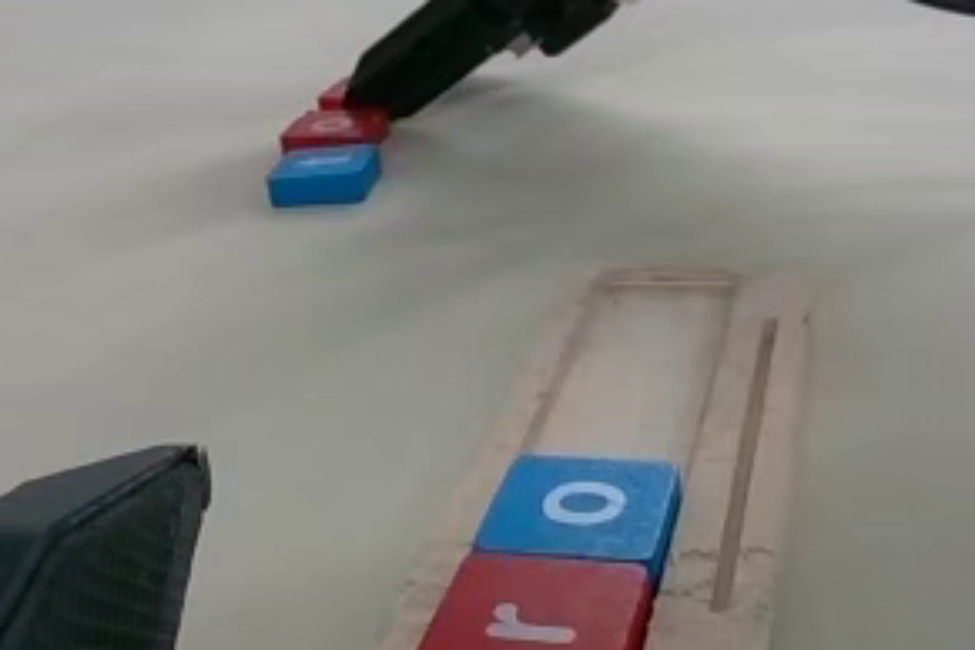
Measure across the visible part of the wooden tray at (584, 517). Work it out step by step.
Physical size: about 6.0 cm
Edge pixels: (455, 501), (781, 542)
Size in pixels = sqrt((781 - 455)^2 + (542 - 501)^2) = 329 px
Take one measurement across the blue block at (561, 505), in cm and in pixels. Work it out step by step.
Physical size: about 3.1 cm
Edge pixels: (497, 495), (676, 523)
Size in pixels = sqrt((676 - 497)^2 + (523 - 495)^2) = 181 px
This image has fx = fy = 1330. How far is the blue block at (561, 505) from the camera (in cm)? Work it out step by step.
Distance from the camera = focal length * physical size / size in pixels = 1330 * 3.1 / 181 = 22.8 cm
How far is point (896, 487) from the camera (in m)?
0.25
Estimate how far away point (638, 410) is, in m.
0.27
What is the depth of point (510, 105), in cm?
48.5
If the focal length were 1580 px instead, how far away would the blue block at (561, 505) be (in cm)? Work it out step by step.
Distance from the camera = focal length * physical size / size in pixels = 1580 * 3.1 / 181 = 27.1 cm
